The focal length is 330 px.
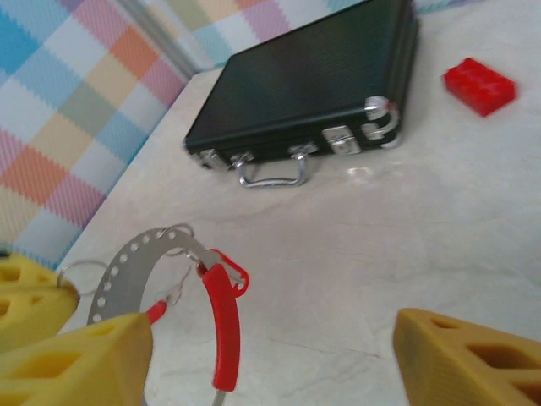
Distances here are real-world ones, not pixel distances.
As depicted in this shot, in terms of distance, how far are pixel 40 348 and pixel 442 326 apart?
0.092 m

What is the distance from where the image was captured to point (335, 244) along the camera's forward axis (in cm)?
32.2

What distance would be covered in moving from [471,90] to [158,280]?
1.374ft

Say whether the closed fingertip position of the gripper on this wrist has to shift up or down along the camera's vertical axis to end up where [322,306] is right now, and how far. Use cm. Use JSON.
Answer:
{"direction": "down", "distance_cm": 5.6}

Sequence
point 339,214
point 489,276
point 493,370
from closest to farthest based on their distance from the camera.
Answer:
point 493,370 → point 489,276 → point 339,214

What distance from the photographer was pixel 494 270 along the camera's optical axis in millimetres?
236

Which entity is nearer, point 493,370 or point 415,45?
point 493,370

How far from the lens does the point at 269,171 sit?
43.9cm

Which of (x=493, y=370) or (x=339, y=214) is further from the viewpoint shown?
(x=339, y=214)

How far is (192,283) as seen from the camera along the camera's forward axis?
1.328ft

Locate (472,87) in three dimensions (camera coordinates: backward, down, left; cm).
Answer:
(-30.8, -10.9, -19.4)

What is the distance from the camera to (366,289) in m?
0.280

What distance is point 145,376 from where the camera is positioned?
0.091 m

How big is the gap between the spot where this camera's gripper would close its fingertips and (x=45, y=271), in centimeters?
13.2

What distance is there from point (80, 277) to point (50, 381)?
59.1 cm

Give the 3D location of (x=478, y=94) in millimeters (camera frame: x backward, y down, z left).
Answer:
(-302, -101, -195)

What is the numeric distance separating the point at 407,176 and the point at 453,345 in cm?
27.4

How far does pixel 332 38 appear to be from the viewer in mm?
404

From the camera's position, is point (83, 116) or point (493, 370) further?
point (83, 116)

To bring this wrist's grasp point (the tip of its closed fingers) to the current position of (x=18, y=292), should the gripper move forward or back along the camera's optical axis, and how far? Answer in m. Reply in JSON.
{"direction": "forward", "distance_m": 0.058}

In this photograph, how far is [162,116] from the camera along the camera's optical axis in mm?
832

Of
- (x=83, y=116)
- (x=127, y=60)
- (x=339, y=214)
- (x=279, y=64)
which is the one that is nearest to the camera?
(x=339, y=214)

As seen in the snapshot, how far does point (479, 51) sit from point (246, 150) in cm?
28.3

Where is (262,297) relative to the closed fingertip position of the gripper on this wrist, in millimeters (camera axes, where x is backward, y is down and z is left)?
(-243, 59, 6)

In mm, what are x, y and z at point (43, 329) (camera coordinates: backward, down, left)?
(-152, 58, 103)

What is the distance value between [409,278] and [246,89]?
32.6cm

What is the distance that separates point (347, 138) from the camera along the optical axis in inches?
13.40
